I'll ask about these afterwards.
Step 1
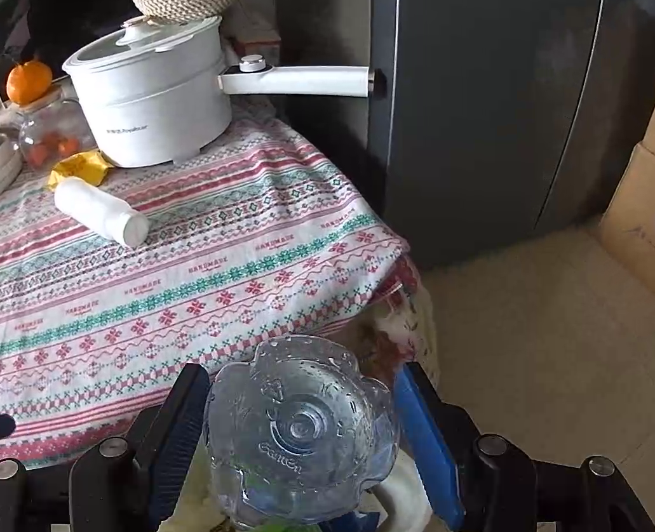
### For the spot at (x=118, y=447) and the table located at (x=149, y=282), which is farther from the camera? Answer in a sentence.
When the spot at (x=118, y=447) and the table located at (x=149, y=282) are compared by camera distance, the farther is the table located at (x=149, y=282).

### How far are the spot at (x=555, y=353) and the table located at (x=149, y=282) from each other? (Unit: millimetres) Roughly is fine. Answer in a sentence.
The distance of the spot at (x=555, y=353) from the table located at (x=149, y=282) is about 692 millimeters.

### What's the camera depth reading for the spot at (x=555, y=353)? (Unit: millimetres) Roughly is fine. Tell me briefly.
The spot at (x=555, y=353) is at a depth of 644 millimeters.

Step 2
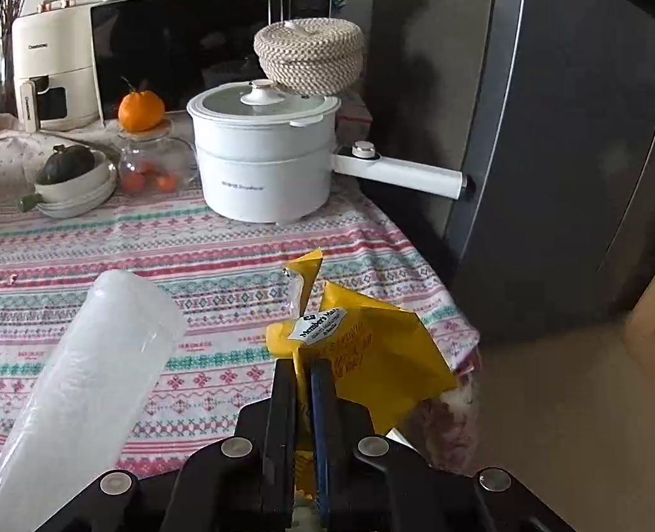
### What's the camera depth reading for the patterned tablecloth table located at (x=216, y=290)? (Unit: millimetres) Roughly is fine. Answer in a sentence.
Seen from the camera, the patterned tablecloth table located at (x=216, y=290) lies at a depth of 490 millimeters.

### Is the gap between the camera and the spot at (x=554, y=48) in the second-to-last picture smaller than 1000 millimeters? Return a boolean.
true

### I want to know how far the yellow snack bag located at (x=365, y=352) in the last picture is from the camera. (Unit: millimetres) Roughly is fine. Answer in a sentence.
The yellow snack bag located at (x=365, y=352) in the last picture appears at a camera distance of 142 millimeters.

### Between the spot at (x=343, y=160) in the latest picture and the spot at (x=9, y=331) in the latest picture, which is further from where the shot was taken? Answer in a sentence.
Between the spot at (x=9, y=331) in the latest picture and the spot at (x=343, y=160) in the latest picture, the more distant from the lens is the spot at (x=343, y=160) in the latest picture.

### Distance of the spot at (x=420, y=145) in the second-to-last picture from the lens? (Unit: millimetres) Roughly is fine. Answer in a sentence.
Along the camera's viewing axis, the spot at (x=420, y=145) in the second-to-last picture is 534 millimeters out.

